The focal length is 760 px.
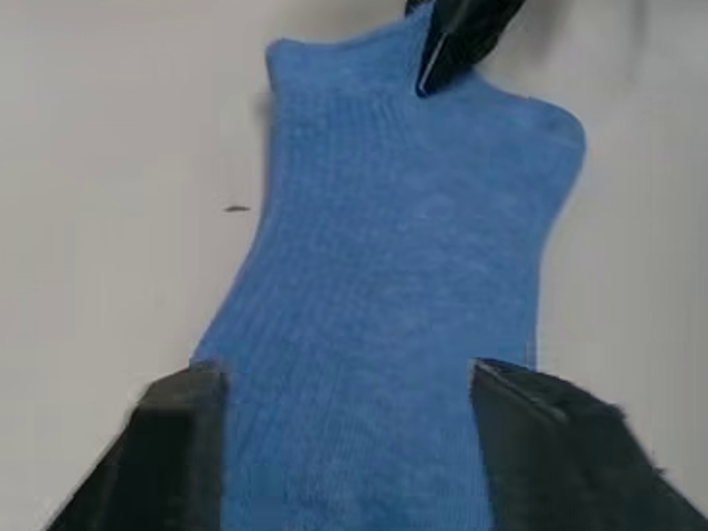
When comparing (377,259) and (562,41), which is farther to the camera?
(562,41)

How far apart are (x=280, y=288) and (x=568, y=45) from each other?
0.582 ft

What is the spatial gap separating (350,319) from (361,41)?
0.11 m

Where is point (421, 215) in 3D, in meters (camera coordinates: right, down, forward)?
(0.019, -0.014, 0.225)

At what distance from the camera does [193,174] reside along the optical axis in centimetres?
24.2

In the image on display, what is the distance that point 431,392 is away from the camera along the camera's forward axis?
0.18 m

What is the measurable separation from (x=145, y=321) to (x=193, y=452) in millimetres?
133

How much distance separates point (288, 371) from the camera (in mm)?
183

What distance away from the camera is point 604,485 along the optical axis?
0.07 meters

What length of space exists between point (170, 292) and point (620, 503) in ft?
0.52

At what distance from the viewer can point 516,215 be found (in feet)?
0.75

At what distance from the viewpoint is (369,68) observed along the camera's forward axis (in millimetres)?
260

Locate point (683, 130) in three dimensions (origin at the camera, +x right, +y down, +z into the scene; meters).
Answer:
(0.114, -0.047, 0.279)

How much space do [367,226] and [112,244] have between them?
74 millimetres

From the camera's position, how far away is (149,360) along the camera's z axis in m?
0.19

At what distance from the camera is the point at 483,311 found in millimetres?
201

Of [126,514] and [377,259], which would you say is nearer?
[126,514]

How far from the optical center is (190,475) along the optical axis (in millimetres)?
69

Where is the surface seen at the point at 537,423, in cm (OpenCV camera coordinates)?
(1.9, 1.6, 8.0)

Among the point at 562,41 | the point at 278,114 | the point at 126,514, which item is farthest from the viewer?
the point at 562,41

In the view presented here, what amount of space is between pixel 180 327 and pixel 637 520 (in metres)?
0.15

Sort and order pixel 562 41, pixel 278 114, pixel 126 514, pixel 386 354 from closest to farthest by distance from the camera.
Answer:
pixel 126 514 < pixel 386 354 < pixel 278 114 < pixel 562 41

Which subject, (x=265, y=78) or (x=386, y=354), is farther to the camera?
(x=265, y=78)
